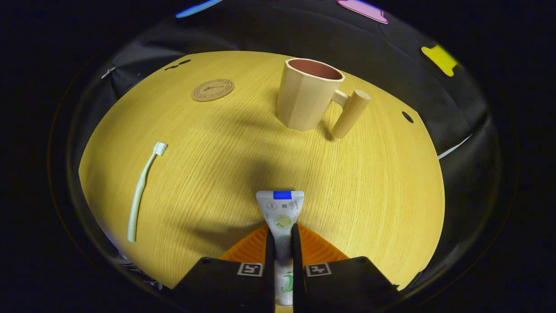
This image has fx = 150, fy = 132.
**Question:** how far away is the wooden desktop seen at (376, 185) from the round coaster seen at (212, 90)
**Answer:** roughly 341 millimeters

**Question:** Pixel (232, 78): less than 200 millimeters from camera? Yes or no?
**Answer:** no

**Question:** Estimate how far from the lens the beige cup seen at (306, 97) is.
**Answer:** roughly 150 millimeters

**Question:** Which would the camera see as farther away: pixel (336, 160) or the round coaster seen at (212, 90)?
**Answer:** the round coaster seen at (212, 90)

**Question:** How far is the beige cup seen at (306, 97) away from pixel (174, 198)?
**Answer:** roughly 201 millimeters

